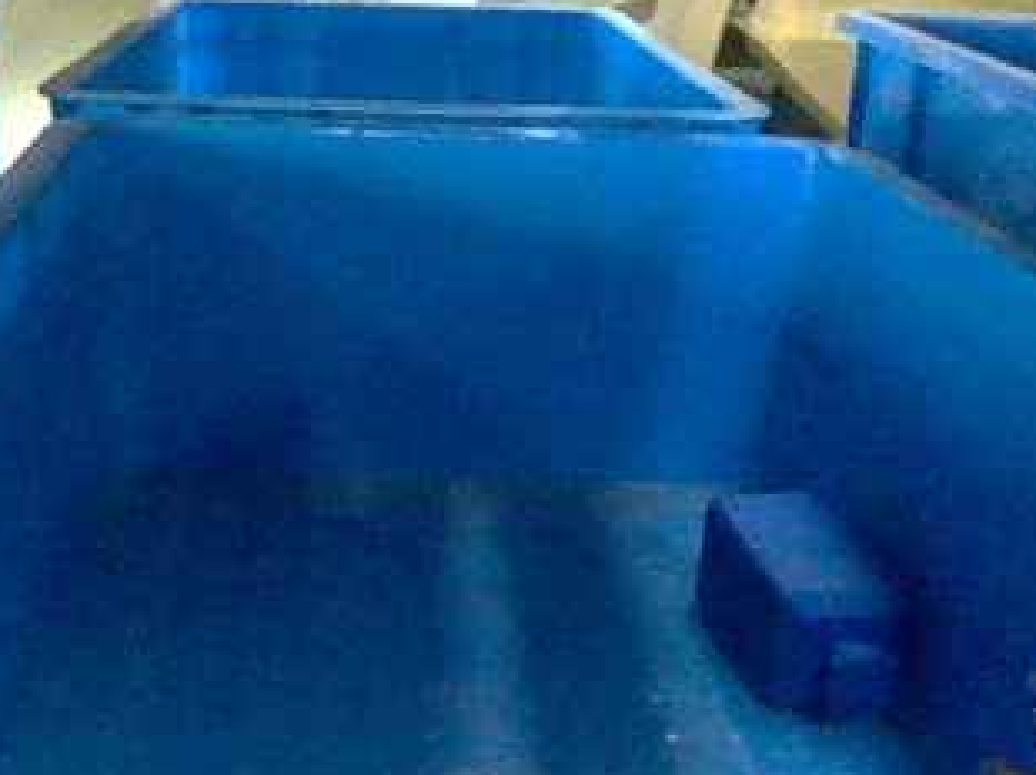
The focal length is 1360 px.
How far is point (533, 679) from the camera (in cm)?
46.2
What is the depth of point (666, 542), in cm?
54.0
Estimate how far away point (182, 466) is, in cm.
58.0
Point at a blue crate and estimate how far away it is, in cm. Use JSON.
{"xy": [556, 68], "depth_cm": 94.8}
